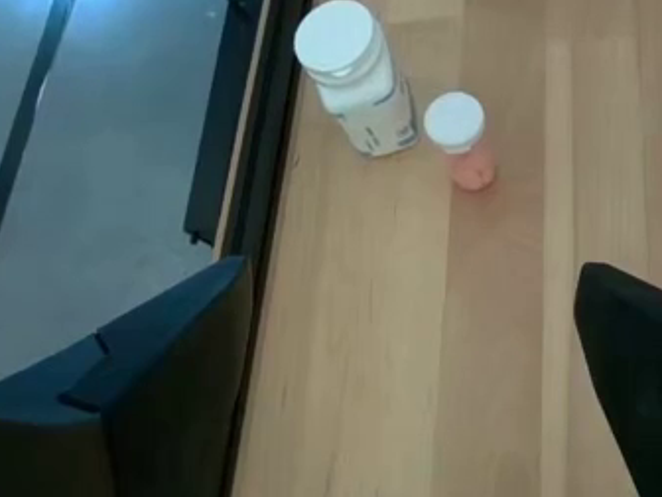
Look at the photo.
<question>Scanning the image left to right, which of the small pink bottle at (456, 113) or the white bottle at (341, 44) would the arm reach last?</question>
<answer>The small pink bottle.</answer>
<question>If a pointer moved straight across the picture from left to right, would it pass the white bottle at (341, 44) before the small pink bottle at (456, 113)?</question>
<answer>Yes.</answer>
